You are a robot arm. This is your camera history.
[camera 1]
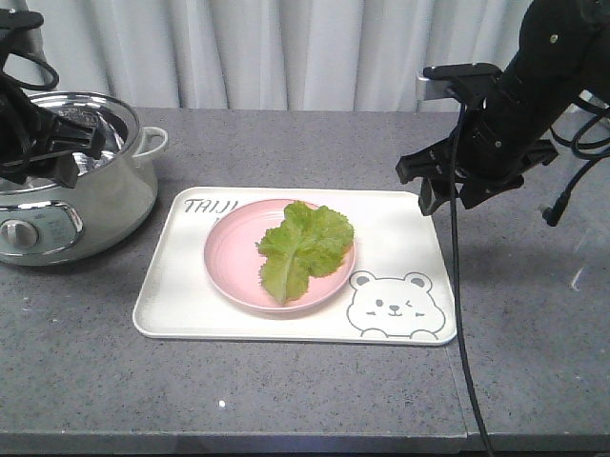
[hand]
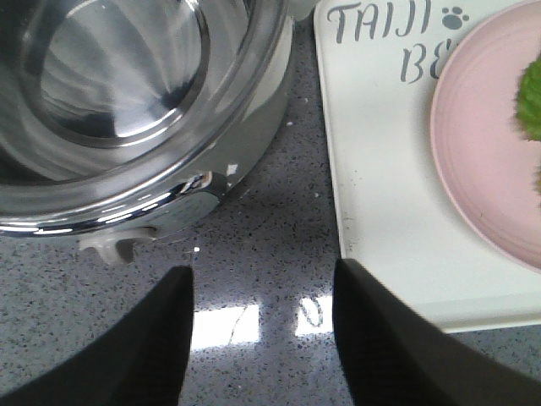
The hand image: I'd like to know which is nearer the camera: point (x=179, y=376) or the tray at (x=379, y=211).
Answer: Point (x=179, y=376)
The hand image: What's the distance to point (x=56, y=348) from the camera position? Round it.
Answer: 31cm
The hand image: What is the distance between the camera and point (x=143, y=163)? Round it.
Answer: 19cm
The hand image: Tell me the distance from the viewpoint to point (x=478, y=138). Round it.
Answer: 31cm
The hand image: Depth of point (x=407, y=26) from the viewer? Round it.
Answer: 33cm
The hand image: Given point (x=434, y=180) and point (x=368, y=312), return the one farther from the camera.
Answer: Point (x=434, y=180)
